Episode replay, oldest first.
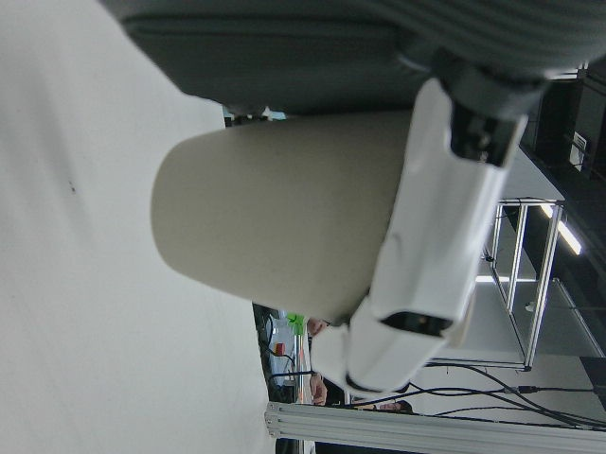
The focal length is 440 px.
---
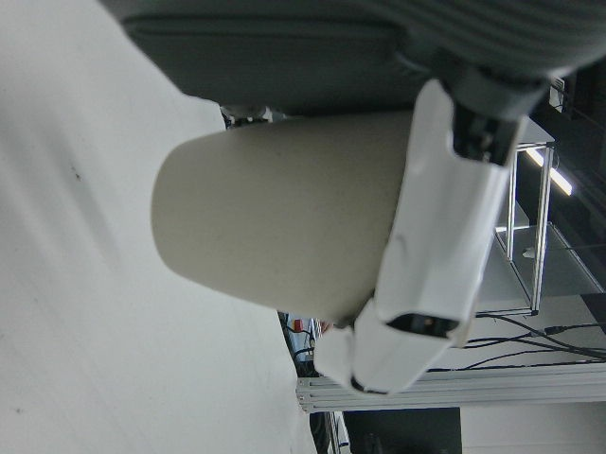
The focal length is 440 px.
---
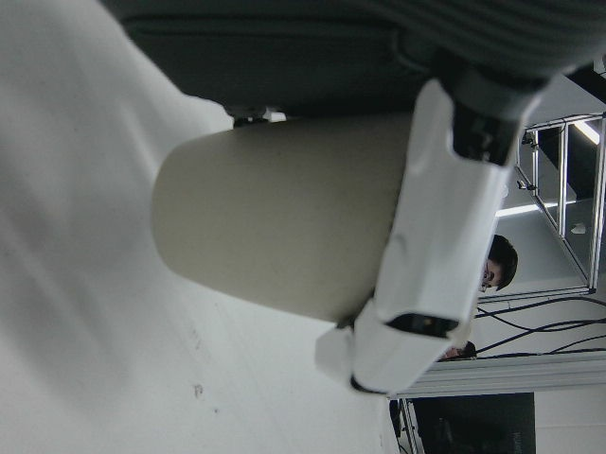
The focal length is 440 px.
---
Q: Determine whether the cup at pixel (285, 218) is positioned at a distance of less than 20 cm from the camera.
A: Yes
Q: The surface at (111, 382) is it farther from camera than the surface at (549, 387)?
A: No
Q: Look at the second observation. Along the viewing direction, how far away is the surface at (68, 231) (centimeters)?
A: 28.2
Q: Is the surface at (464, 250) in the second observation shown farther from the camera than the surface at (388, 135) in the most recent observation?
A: No
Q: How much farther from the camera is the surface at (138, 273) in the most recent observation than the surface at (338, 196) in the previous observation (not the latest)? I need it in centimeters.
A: 9.2
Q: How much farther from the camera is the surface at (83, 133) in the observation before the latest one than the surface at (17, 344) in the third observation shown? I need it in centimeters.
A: 17.2
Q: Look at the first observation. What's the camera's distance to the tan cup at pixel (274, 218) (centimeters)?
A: 11.3
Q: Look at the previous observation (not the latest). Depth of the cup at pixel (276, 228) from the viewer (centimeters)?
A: 11.2
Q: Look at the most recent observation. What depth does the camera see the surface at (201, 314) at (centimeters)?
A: 24.3
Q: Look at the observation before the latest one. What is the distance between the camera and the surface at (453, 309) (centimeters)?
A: 8.5
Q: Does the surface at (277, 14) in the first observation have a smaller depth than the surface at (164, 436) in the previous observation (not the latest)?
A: Yes
